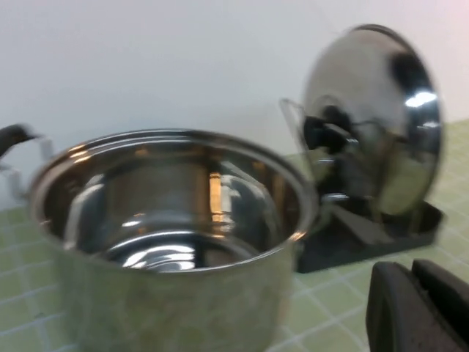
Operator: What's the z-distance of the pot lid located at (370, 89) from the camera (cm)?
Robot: 44.5 cm
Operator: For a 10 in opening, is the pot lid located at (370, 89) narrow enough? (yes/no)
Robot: yes
